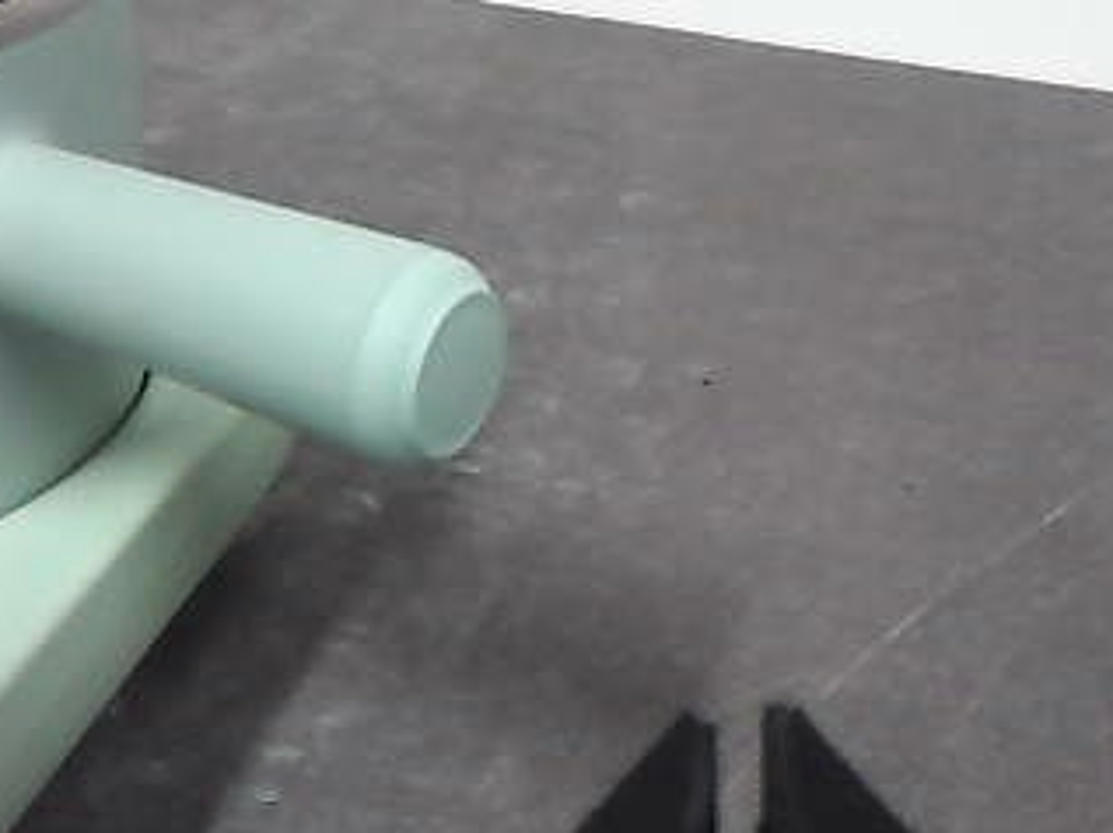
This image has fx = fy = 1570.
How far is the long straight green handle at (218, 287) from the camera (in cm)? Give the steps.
Real size ~ 2.8 cm
Endpoints: (188, 380), (248, 201)
Apparent size = sqrt((248 - 188)**2 + (380 - 201)**2) = 189 px
Distance = focal length * real size / apparent size = 1570 * 2.8 / 189 = 23.3 cm
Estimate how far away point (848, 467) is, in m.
0.418
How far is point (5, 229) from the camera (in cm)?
23.6
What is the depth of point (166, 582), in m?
0.286
